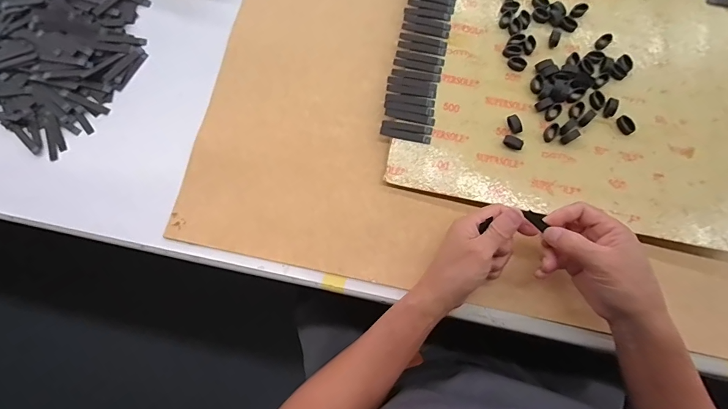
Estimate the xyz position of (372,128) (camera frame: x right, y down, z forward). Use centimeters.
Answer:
(1.0, -9.4, 47.3)

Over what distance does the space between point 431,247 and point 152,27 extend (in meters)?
0.46

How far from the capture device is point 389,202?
45.2 centimetres

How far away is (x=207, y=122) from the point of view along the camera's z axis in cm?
46.3

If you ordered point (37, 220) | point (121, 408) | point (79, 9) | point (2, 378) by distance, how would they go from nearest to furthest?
point (37, 220), point (79, 9), point (2, 378), point (121, 408)

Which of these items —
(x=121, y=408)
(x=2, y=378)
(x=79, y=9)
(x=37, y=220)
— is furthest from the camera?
(x=121, y=408)

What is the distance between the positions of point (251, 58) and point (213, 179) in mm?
163

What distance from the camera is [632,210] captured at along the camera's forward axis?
0.43m

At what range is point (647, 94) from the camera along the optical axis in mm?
464

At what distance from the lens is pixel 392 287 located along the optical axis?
0.43 meters

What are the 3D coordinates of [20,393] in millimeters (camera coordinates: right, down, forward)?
(-1127, 620, 1268)

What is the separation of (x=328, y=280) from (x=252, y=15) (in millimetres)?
359

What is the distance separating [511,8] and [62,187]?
0.59m

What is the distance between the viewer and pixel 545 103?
45.5cm

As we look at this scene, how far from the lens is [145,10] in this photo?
50.9 centimetres

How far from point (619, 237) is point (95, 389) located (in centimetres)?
176.2

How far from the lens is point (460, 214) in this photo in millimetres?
451

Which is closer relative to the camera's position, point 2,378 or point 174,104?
point 174,104

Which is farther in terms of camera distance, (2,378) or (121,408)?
(121,408)

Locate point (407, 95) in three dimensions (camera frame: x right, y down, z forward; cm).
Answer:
(5.2, -13.1, 46.2)

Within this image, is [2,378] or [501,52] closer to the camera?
[501,52]

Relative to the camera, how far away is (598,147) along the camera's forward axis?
17.63 inches

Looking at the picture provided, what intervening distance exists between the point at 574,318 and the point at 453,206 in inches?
6.79
